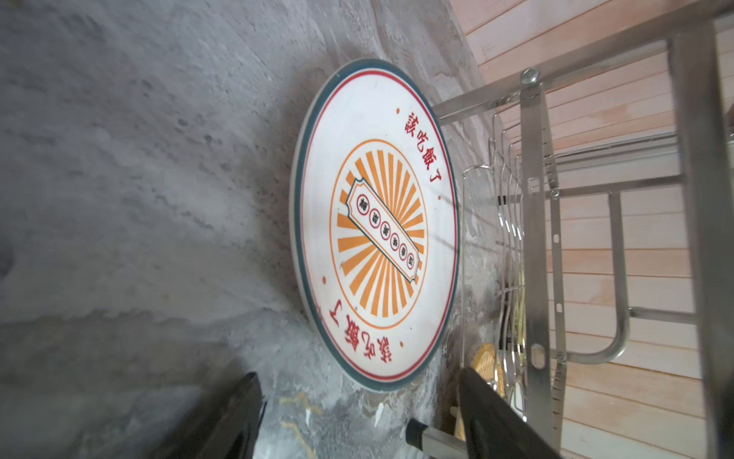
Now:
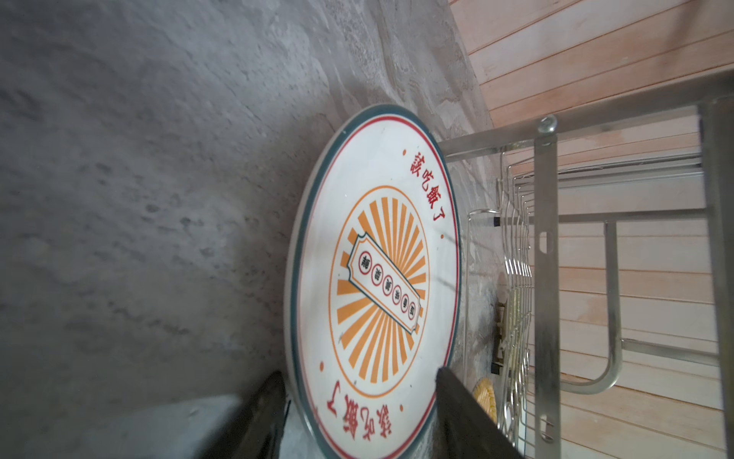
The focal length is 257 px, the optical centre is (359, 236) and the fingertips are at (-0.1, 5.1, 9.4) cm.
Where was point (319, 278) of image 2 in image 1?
[319, 205]
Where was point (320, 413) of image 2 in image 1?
[323, 313]
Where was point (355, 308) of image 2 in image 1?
[354, 243]
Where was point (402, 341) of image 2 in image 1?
[402, 287]
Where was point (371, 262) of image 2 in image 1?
[369, 206]
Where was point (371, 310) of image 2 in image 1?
[370, 248]
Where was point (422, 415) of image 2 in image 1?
[421, 355]
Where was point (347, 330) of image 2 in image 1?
[347, 260]
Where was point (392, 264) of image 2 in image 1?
[389, 213]
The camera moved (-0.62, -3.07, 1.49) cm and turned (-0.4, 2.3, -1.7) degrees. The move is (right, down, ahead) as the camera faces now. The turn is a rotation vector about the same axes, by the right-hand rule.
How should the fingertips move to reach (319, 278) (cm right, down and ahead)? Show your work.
Same point in image 1: (319, 205)
Lens distortion: small
Corrected for the turn = (319, 205) rotated by (0.4, -2.3, 1.7) degrees = (309, 202)
Shift in y = 202 - 278 = -76 px
Pixels from centre = 202 - 236 = -34 px
Depth = (focal length * move down - pixels from centre * move ahead) / shift = (257 * (-3.07) - (-34) * 1.49) / (-76) = (-788.99 - (-50.66)) / (-76) = -738.33 / (-76) = 9.7 cm
Right of the camera = (x - centre x) * depth / focal length = (319 - 359) * 9.7 / 257 = -1.5 cm
Down from the camera = (y - centre y) * depth / focal length = (278 - 236) * 9.7 / 257 = 1.6 cm
Offset = (right, down, depth) - fingertips = (-1.5, 1.6, 9.7) - (-0.1, 5.1, 9.4) = (-1.4, -3.5, 0.3) cm
Would the fingertips close on that exact spot? no
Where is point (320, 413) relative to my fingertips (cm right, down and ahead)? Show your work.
Same point in image 1: (323, 313)
Lens distortion: small
Corrected for the turn = (323, 313) rotated by (0.4, -2.3, 1.7) degrees = (310, 310)
Shift in y = 310 - 413 = -103 px
Pixels from centre = 310 - 236 = 74 px
Depth = (focal length * move down - pixels from centre * move ahead) / shift = (257 * (-3.07) - 74 * 1.49) / (-103) = (-788.99 - 110.26) / (-103) = -899.25 / (-103) = 8.7 cm
Right of the camera ~ -1.3 cm
Down from the camera ~ 5.6 cm
Offset = (right, down, depth) - fingertips = (-1.3, 5.6, 8.7) - (-0.1, 5.1, 9.4) = (-1.2, 0.5, -0.7) cm
Would the fingertips close on that exact spot? yes
